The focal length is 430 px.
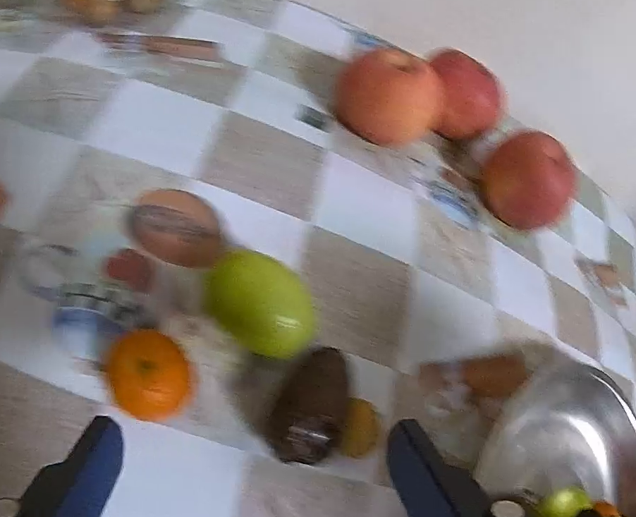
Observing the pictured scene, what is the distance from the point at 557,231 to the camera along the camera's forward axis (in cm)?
35.6

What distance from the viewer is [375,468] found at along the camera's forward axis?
0.19 meters

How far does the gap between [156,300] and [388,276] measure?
0.403 feet

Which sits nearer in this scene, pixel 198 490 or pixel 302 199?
pixel 198 490

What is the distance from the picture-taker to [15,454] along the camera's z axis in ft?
0.42

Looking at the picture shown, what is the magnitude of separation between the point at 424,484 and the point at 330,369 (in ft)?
0.29

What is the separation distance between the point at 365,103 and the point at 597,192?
32.7 cm

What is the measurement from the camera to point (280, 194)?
0.23 m

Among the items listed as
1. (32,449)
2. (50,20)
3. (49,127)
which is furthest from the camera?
(50,20)

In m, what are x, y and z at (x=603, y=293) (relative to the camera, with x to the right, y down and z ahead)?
(0.277, 0.024, 0.351)

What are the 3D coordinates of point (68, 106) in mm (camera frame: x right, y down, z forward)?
(-137, -91, 206)

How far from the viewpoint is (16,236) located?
16.6 cm

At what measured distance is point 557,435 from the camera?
0.24 m

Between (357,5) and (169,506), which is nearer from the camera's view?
(169,506)

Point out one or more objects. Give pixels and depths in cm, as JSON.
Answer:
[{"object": "small yellowish fruit", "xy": [360, 428], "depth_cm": 17.3}, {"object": "dark brown fruit", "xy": [309, 405], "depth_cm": 16.0}, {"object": "green fruit", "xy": [261, 303], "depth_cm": 16.7}]

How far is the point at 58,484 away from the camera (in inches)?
2.52

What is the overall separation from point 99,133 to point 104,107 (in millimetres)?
21

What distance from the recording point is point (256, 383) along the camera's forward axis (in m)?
0.18
